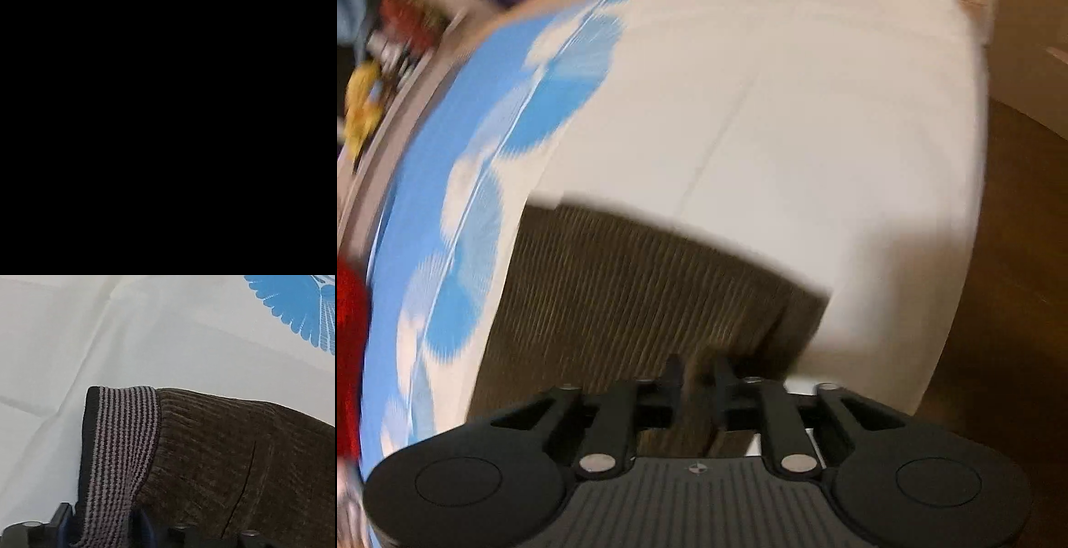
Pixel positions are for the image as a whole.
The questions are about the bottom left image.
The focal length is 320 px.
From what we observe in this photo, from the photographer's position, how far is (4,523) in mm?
206

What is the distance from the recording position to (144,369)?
0.933ft

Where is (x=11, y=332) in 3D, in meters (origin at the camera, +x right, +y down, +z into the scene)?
(-0.151, -0.082, 0.279)

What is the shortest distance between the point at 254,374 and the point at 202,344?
5.9 centimetres

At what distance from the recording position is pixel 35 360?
26.9 centimetres

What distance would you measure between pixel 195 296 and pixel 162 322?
0.06 m

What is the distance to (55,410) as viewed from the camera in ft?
0.83

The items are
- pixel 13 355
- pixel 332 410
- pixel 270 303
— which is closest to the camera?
pixel 13 355

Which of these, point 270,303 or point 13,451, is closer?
point 13,451

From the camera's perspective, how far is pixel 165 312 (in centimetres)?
31.9

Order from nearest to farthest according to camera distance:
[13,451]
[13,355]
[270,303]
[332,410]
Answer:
[13,451] → [13,355] → [332,410] → [270,303]

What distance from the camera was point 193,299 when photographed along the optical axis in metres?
0.34

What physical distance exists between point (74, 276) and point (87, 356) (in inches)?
4.55

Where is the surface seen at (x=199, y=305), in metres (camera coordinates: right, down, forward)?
(0.038, -0.114, 0.332)

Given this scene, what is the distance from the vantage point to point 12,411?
245 millimetres

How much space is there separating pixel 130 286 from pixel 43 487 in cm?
23.0

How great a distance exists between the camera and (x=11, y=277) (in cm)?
31.2

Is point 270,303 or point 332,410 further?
point 270,303

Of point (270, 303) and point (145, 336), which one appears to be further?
point (270, 303)

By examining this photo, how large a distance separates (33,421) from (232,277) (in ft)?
0.95

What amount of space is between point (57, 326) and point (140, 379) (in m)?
0.10

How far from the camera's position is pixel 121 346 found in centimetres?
29.1

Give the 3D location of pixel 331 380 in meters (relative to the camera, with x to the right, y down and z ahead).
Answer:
(0.189, -0.038, 0.328)
